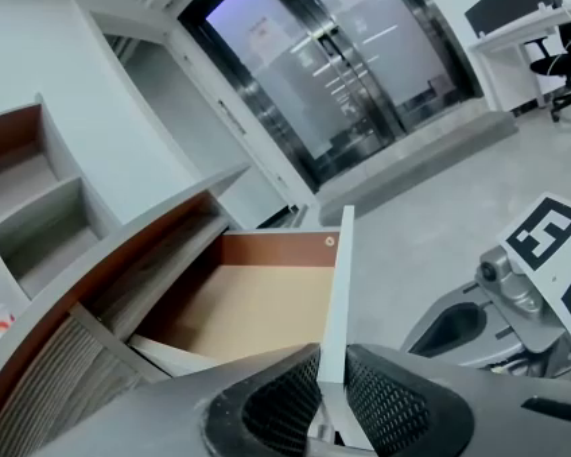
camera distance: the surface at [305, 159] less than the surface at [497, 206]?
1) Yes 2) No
2)

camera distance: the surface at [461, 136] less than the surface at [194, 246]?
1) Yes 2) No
2)

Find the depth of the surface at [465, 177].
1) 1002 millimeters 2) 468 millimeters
1)

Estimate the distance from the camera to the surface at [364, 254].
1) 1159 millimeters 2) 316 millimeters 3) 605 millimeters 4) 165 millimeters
1)

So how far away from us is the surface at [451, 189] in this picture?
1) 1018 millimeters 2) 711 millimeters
1)

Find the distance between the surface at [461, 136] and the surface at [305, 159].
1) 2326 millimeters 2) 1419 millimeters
2)

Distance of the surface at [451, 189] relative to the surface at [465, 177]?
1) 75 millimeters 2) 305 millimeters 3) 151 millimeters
3)

